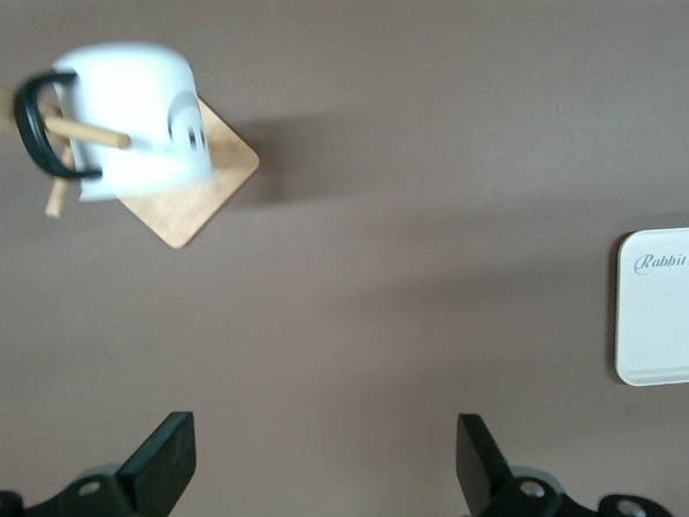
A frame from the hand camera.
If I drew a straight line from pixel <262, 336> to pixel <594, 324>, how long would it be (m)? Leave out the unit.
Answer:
0.461
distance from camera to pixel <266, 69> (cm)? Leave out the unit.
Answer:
56.6
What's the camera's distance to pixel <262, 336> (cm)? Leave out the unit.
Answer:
60.3
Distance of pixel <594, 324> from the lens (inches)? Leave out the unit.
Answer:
24.1
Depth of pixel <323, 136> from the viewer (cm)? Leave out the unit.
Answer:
57.7
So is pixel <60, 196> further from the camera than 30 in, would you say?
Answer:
Nope.
